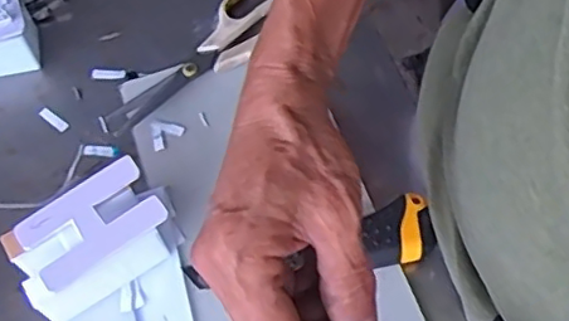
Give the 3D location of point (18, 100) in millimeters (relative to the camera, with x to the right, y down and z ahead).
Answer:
(-201, -46, 534)

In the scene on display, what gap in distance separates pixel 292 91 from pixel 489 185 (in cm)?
9.3

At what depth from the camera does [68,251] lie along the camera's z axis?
0.430 m

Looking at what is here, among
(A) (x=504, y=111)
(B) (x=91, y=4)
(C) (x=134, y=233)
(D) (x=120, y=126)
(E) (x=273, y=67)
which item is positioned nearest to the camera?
(A) (x=504, y=111)

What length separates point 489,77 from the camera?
306 mm

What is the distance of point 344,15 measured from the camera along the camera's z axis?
0.339 metres

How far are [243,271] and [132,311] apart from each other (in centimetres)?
19.1

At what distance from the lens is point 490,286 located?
0.319m

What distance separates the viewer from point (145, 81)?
52.8cm

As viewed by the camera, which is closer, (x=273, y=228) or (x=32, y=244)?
(x=273, y=228)

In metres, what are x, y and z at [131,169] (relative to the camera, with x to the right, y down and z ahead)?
(-0.097, 0.006, 0.450)

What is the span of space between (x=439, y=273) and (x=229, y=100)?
19.1 cm

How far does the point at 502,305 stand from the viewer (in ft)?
1.046

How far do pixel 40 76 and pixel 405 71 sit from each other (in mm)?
278

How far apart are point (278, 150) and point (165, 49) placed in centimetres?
27.0

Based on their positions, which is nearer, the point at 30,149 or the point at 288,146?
the point at 288,146

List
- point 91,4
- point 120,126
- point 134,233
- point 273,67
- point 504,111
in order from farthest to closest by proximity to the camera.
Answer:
point 91,4, point 120,126, point 134,233, point 273,67, point 504,111

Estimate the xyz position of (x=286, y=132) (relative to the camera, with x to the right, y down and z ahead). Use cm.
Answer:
(0.1, -1.2, 30.6)

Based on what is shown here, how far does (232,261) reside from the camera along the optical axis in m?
0.288

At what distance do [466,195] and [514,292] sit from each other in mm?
46

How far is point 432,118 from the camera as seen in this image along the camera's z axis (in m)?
0.415

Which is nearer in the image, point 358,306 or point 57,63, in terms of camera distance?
point 358,306

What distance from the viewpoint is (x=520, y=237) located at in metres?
0.286
